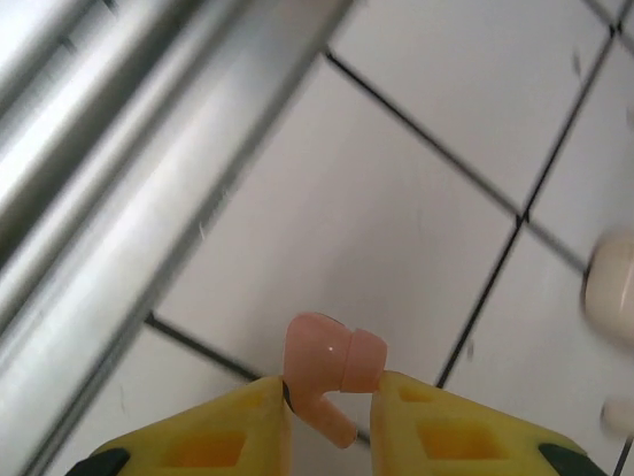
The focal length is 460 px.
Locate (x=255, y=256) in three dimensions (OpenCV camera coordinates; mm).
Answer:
(-19, 6, 140)

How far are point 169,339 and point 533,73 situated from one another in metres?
0.167

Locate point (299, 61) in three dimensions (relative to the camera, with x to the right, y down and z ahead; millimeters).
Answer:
(-6, -57, 146)

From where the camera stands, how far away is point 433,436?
0.228ft

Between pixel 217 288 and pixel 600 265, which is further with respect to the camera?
pixel 600 265

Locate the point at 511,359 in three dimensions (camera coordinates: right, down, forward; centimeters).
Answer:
(7.5, 4.6, 17.3)

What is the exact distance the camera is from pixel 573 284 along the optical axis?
0.184m

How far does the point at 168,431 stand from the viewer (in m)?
0.069

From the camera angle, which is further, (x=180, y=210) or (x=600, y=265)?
(x=600, y=265)

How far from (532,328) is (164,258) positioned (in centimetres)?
13.9

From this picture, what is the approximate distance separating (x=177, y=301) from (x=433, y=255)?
0.088 meters

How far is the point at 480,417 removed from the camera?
0.229ft

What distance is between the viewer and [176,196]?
0.133 m

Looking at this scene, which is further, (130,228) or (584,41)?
(584,41)

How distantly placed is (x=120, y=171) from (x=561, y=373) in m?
0.179

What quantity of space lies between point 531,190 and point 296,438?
0.417ft

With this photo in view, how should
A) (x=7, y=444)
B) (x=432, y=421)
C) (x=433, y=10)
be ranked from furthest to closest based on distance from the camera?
(x=433, y=10)
(x=7, y=444)
(x=432, y=421)

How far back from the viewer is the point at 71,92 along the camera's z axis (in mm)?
124

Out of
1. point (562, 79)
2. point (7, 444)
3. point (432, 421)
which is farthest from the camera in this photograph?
point (562, 79)

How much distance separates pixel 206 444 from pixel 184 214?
7.7cm

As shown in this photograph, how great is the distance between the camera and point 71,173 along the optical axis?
0.124 m

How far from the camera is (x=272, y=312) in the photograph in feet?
0.466

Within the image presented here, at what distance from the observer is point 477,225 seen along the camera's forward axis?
16.8cm
